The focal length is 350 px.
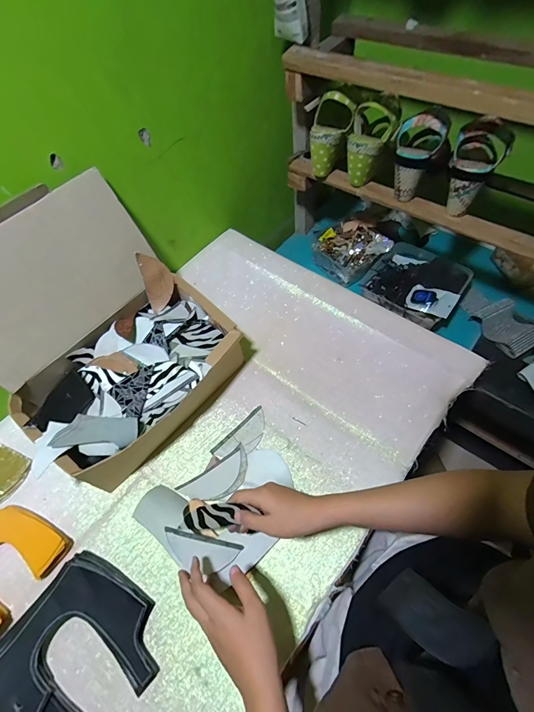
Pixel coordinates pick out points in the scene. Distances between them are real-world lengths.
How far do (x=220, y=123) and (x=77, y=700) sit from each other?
3.021ft

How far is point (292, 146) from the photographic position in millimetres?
806

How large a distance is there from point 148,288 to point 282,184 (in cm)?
49.0

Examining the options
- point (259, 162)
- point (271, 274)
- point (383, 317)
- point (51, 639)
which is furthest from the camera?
point (259, 162)

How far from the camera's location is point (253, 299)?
2.346ft

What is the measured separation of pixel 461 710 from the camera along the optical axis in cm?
18.8

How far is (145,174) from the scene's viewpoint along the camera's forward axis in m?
0.597

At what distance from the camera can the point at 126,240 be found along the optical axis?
567mm

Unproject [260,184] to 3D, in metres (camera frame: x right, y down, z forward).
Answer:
(-0.015, -0.422, 0.847)

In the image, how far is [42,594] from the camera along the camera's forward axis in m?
0.469

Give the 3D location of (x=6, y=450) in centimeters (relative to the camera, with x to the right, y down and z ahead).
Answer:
(-44.1, 15.9, 58.3)

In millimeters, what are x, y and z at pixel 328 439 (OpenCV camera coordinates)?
(101, 136, 565)

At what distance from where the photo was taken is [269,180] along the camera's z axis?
33.88 inches

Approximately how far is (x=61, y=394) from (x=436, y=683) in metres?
0.555

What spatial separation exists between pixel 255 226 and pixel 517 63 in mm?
568

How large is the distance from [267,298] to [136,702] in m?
0.634

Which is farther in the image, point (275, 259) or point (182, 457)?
point (275, 259)

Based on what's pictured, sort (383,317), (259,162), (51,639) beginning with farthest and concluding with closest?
1. (259,162)
2. (383,317)
3. (51,639)

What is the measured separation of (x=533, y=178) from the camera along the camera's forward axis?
643 mm

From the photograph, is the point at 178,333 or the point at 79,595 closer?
the point at 79,595

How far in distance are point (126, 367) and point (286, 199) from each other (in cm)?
63.1

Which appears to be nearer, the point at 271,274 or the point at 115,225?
the point at 115,225

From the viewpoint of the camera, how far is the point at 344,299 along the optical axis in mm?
690
